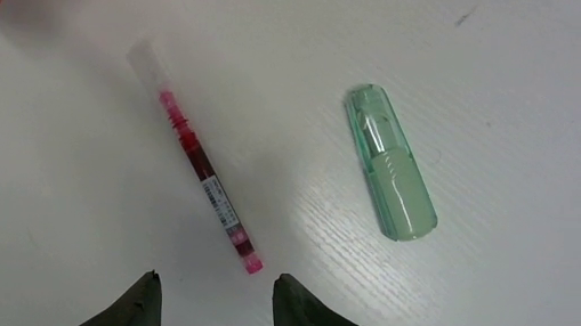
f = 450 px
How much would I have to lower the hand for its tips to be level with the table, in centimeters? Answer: The tips are 10.6 cm up.
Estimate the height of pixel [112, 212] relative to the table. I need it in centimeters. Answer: It's 0.0 cm up.
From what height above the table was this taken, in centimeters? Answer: It's 25.2 cm up.
